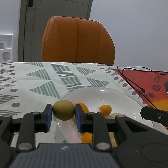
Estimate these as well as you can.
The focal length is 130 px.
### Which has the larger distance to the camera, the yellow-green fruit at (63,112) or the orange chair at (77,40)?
the orange chair

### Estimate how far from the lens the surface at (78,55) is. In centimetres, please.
~79.7 centimetres

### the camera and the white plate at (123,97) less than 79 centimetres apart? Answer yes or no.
yes

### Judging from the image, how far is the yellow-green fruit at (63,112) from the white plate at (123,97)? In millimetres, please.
~223 millimetres

